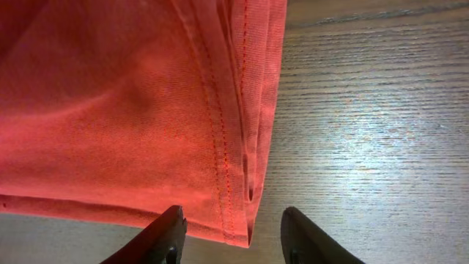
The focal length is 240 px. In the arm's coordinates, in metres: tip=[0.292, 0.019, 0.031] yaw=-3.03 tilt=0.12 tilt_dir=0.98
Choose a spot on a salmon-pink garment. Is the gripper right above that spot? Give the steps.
Salmon-pink garment: pixel (139, 78)
Spot straight below the gripper: (237, 171)
Offset right in the picture: about -0.044 m
Offset up in the picture: about 0.045 m
Picture right, in the arm's axes = (cos(yaw), sin(yaw)) = (cos(-3.03), sin(-3.03)) = (-0.994, -0.111)
Picture up, in the arm's axes = (-sin(yaw), cos(yaw)) = (0.111, -0.994)
Move = offset right * picture right + offset up * picture up = -0.044 * (-0.994, -0.111) + 0.045 * (0.111, -0.994) = (0.049, -0.040) m
Target = tip + move = (0.292, 0.019) + (0.049, -0.040) = (0.341, -0.021) m
Length of the move = sqrt(0.049^2 + (-0.040)^2) = 0.063 m
Lined up (within 0.02 m)? 0.063 >= 0.02, so no
